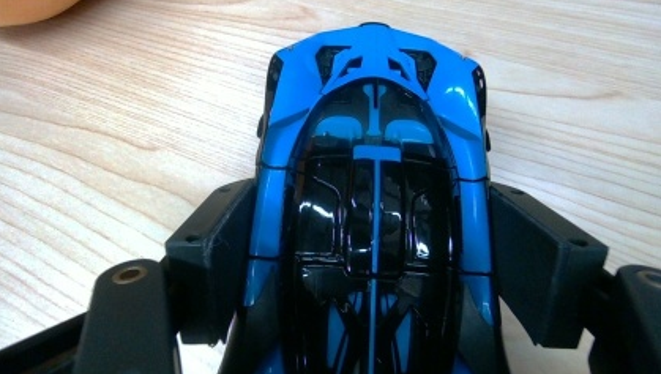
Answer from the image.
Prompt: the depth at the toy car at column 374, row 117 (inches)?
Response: 3.3 in.

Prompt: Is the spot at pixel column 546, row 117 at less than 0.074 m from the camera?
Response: No.

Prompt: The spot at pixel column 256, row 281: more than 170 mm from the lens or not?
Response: No.

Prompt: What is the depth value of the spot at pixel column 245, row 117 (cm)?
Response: 15.9 cm.

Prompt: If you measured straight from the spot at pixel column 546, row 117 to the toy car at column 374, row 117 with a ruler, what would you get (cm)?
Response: 10.6 cm.

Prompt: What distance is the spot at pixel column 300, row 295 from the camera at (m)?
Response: 0.070 m.

